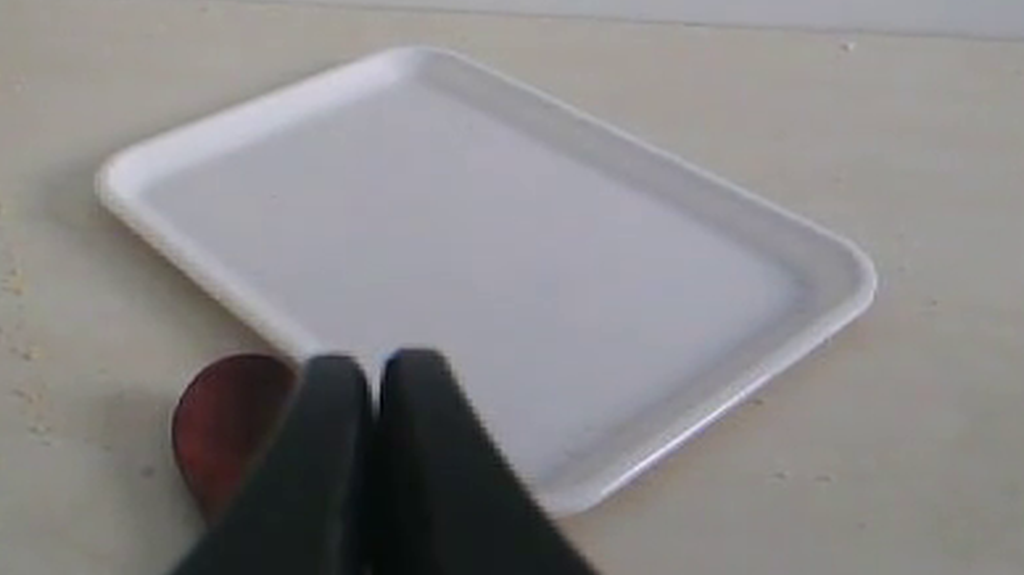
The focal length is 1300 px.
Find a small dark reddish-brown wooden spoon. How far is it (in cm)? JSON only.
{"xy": [225, 415], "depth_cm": 39.1}
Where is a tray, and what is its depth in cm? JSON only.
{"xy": [402, 199], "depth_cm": 52.9}
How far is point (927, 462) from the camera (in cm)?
40.0
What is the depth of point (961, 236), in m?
0.51
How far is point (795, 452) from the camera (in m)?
0.40
